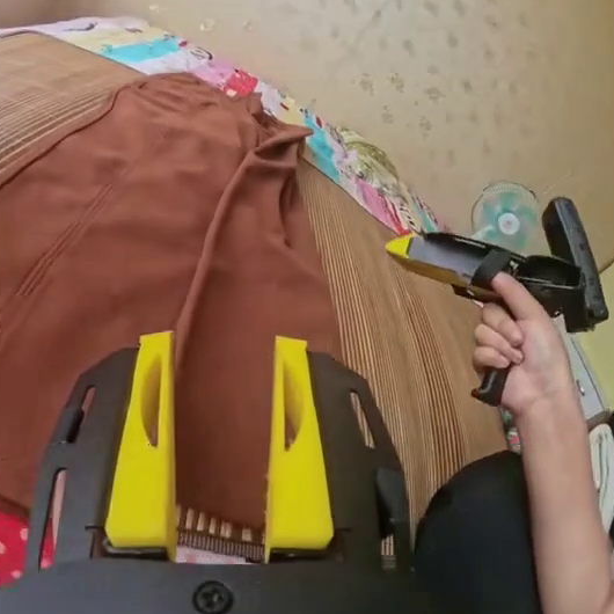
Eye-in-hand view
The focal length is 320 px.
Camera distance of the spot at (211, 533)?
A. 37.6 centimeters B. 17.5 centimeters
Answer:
B
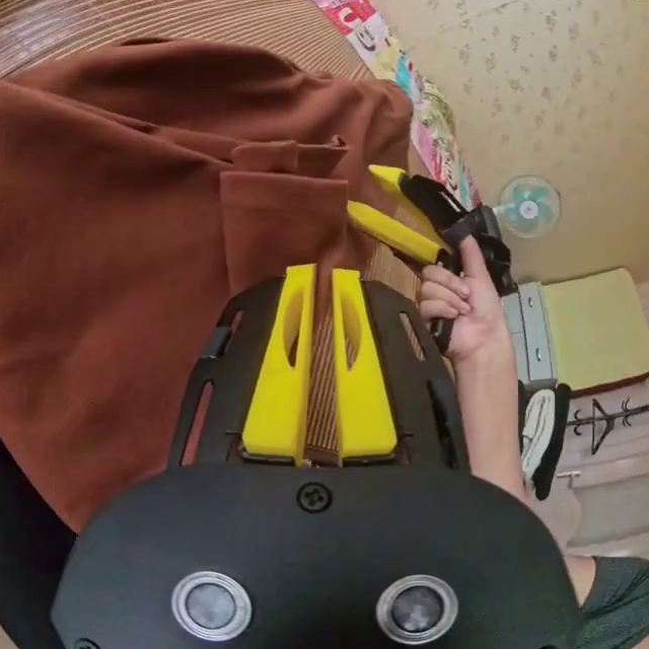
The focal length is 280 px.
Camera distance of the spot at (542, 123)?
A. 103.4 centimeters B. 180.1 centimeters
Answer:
A
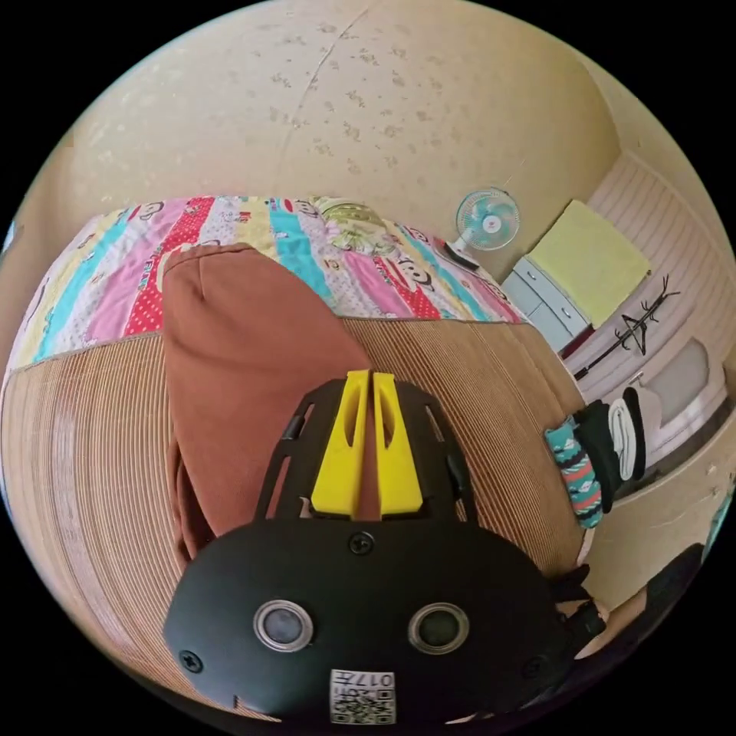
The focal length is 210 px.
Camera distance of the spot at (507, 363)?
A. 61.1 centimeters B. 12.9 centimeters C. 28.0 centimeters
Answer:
A
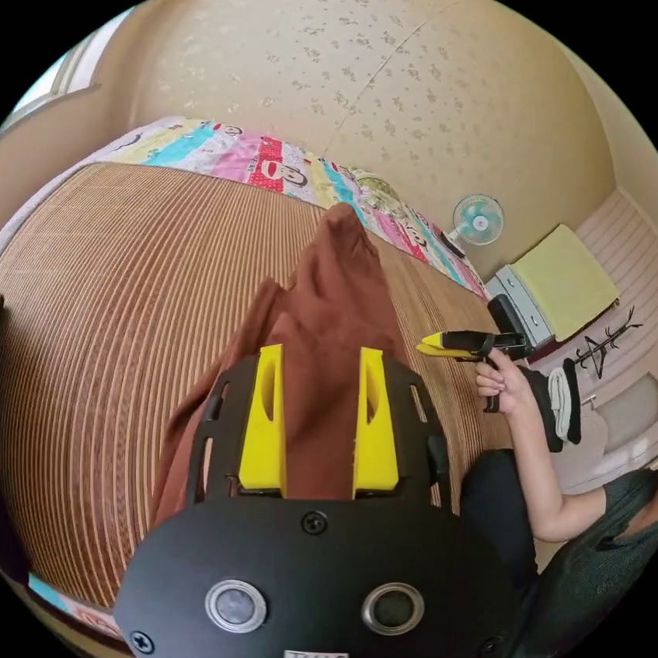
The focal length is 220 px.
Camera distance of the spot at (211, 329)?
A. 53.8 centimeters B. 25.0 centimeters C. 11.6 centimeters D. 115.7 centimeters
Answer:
B
